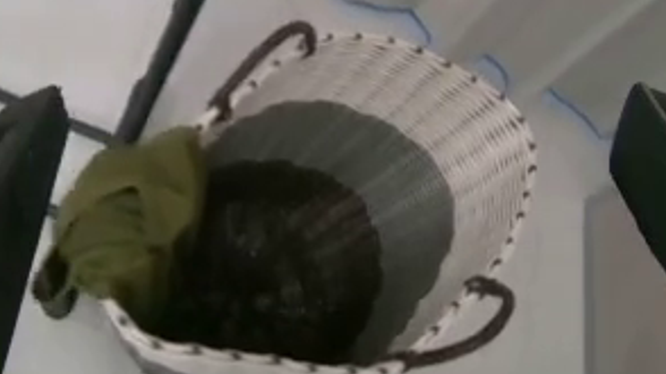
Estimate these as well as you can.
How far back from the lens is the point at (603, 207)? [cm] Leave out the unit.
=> 150.6
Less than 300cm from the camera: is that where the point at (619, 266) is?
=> yep
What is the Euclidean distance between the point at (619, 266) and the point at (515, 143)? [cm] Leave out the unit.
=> 63.3
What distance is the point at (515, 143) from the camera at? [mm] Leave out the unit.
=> 903
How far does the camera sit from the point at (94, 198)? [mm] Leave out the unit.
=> 614
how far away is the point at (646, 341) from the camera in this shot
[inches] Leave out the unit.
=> 51.0
